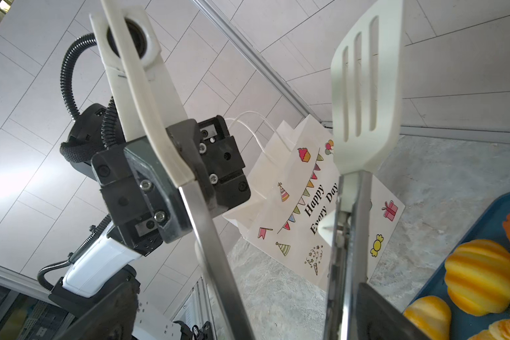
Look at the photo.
How far is the golden roll at column 483, row 277 in front of your fingers, counting only the direction they point (meters)? Round it.
=> 0.12 metres
Should the end effector go left or right so it's aligned with the teal tray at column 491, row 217?
=> right
Tool tip moves 0.12 metres along its heading. Still short of the teal tray afterwards? Yes or no?
=> yes
Where does the golden roll at column 483, row 277 sit, left or right, with respect to the gripper?
=> right
